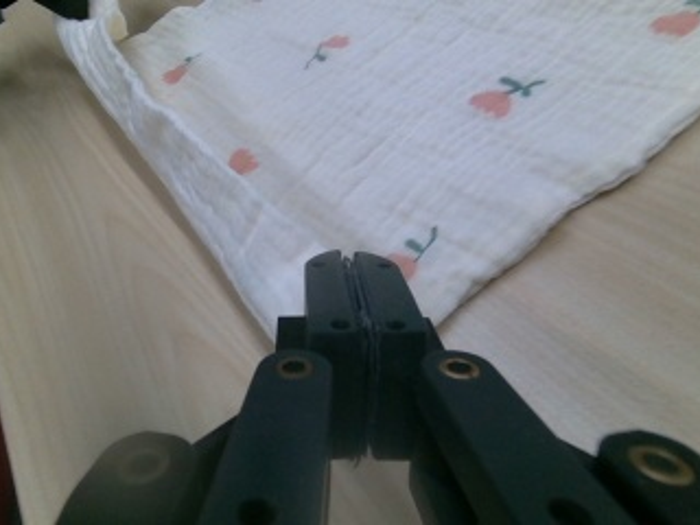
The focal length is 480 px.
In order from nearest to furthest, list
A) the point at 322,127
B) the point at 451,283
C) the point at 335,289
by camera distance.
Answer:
the point at 335,289 < the point at 451,283 < the point at 322,127

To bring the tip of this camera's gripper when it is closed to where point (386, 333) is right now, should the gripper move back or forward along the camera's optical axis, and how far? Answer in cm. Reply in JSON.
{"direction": "back", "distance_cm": 3.4}

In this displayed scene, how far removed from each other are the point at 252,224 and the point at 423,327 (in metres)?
0.115

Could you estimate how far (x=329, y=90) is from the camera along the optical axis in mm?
224

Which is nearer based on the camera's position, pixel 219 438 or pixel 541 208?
pixel 219 438

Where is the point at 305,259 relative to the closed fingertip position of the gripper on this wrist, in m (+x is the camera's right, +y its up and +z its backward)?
(-0.014, 0.008, -0.054)

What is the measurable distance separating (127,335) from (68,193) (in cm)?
10.7

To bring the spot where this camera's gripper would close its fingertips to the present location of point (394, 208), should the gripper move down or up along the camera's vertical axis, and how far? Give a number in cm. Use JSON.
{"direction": "up", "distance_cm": 2.6}

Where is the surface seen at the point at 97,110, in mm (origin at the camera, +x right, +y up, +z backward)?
(-152, 92, -272)

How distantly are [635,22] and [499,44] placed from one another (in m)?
0.051

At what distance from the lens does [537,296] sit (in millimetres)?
145

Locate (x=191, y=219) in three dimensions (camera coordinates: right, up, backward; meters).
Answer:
(-0.067, 0.018, -0.195)

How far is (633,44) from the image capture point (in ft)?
0.637

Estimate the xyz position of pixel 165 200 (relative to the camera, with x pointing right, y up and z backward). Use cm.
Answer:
(-8.4, 2.8, -20.9)

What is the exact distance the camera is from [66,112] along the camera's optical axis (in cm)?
28.1

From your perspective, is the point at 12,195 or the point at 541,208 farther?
the point at 12,195

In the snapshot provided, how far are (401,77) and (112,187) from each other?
0.148 metres

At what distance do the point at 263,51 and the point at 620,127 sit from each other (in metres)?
0.180

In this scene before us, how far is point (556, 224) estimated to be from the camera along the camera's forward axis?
157 mm

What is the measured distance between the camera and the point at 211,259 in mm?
182

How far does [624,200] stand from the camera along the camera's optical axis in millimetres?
157

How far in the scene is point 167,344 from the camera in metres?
0.164

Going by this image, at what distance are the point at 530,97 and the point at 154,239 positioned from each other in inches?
6.40

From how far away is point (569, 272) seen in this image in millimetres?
147

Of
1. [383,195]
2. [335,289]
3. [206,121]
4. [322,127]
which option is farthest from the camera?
[206,121]

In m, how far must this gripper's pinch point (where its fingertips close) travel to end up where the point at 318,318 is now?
0.030

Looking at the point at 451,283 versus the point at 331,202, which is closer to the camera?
the point at 451,283
